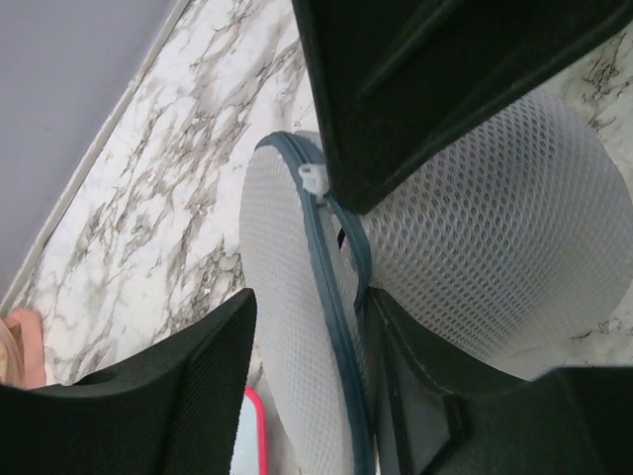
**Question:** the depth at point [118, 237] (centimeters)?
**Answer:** ~52.6 cm

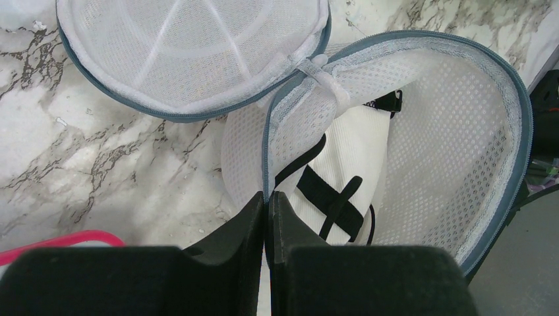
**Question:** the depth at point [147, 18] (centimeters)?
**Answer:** ~16.5 cm

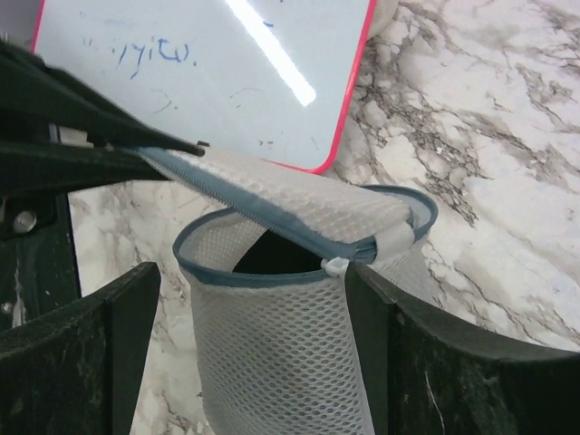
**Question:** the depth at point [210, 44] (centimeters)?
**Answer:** ~41.7 cm

